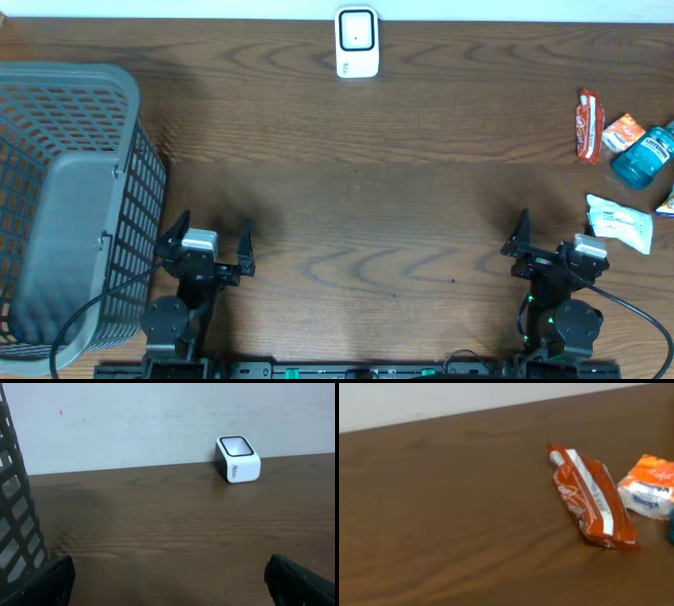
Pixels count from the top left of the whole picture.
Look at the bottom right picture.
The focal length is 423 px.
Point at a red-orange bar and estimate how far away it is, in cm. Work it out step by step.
Position in the image: (591, 496)
Edge pixels: (568, 509), (615, 486)
Size in the image = sqrt((615 - 568)**2 + (509 - 486)**2) = 52 px
Actual size ~ 5.0 cm
Depth = focal length * actual size / size in the image = 423 * 5.0 / 52 = 40.7 cm
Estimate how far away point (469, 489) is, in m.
0.46
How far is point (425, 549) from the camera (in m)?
0.38
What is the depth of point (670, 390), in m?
0.68
